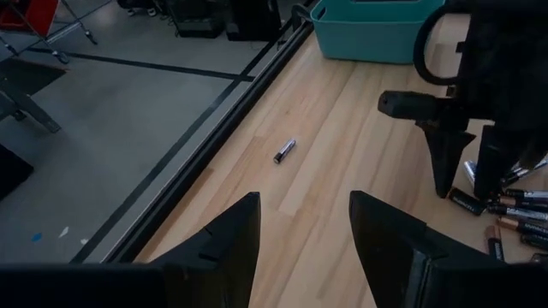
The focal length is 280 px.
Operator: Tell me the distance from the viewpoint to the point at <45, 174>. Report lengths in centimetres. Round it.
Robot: 181 centimetres.
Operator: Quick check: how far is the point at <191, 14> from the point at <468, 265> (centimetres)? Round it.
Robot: 305 centimetres.
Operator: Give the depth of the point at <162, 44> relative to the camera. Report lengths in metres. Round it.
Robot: 2.80 metres.
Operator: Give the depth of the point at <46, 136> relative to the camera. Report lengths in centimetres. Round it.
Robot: 211 centimetres.
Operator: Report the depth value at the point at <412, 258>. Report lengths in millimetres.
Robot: 64 millimetres.
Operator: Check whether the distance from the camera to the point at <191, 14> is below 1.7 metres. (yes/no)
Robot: No.
